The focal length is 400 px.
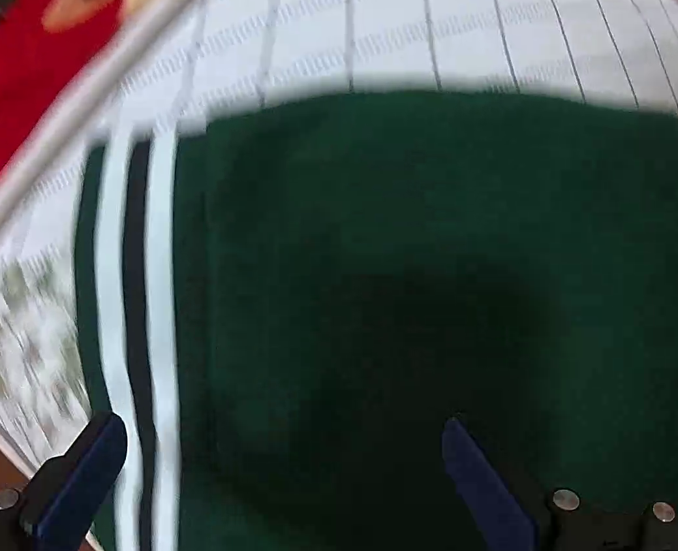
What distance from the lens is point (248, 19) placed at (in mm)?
211

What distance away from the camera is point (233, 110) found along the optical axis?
0.196 meters

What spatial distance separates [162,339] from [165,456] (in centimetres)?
6.2

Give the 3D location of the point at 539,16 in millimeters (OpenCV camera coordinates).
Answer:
(136, -167, 195)

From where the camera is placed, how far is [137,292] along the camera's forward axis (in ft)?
0.607

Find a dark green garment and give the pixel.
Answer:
(442, 313)

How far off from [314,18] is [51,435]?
310 millimetres

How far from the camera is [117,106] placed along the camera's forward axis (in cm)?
20.5

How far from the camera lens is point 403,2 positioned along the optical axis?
204 millimetres

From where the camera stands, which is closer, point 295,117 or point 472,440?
point 472,440

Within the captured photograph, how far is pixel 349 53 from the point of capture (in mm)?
200

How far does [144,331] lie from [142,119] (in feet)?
0.405

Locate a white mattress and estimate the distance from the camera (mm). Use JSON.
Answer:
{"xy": [408, 20], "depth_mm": 201}

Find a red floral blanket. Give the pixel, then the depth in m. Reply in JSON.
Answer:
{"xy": [17, 71], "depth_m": 0.227}

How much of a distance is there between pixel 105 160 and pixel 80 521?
0.195 meters

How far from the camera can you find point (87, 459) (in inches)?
2.87

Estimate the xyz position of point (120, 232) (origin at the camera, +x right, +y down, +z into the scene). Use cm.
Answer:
(-11.5, -2.5, 18.9)

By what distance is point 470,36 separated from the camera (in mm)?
196

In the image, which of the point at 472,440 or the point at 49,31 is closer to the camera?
the point at 472,440
